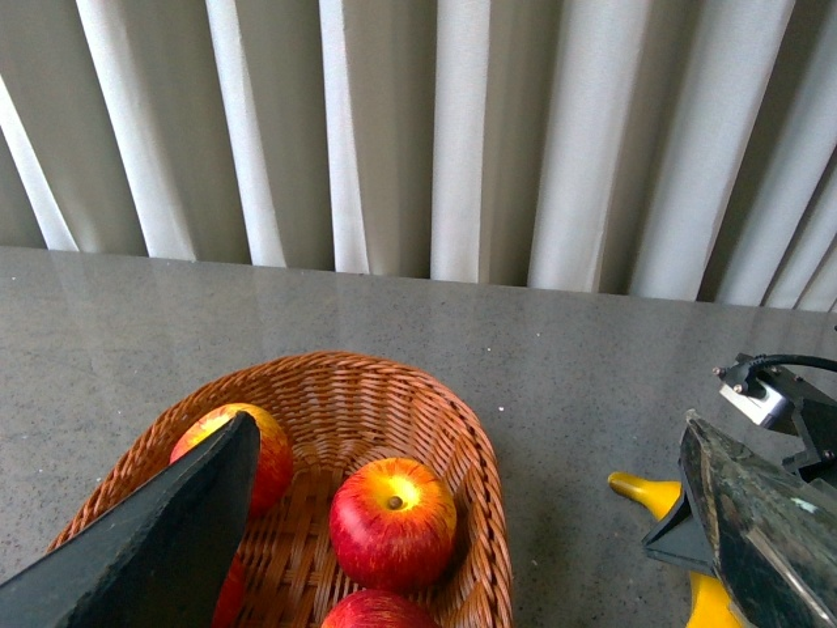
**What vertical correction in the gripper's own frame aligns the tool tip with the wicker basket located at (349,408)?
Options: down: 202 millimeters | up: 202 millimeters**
down: 202 millimeters

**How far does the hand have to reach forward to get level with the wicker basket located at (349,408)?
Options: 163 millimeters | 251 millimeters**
251 millimeters

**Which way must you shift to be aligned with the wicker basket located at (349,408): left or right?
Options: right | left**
left

